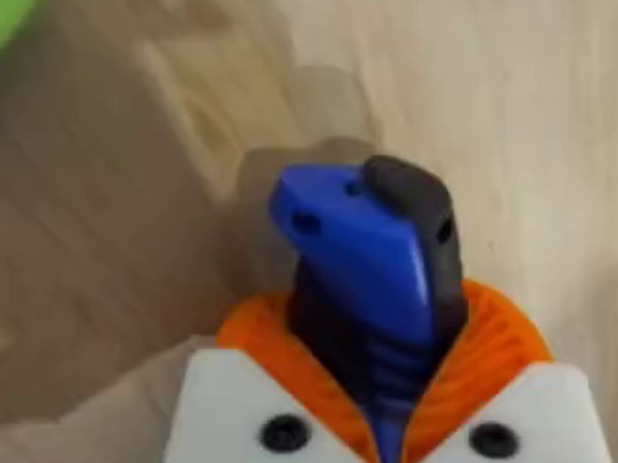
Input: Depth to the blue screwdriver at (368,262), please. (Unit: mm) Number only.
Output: 152
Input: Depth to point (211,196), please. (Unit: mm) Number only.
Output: 175
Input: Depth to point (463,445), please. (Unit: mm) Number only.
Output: 117
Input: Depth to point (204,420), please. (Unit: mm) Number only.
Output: 130
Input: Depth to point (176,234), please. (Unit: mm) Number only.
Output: 175
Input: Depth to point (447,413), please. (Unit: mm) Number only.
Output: 128
